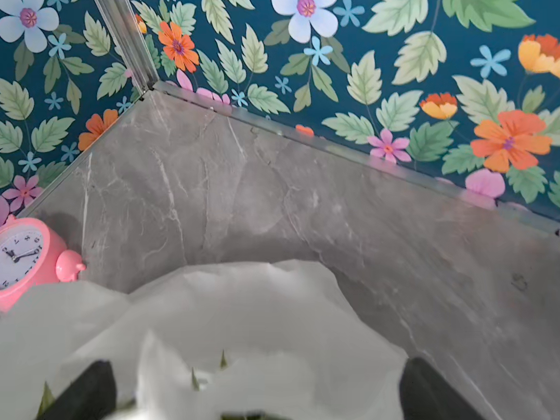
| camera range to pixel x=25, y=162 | 53 cm |
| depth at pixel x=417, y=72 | 39 cm |
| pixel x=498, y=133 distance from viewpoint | 39 cm |
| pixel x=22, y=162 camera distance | 53 cm |
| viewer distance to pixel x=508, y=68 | 34 cm |
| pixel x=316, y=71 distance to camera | 45 cm |
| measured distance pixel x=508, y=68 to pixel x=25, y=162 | 66 cm |
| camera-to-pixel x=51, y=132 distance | 55 cm |
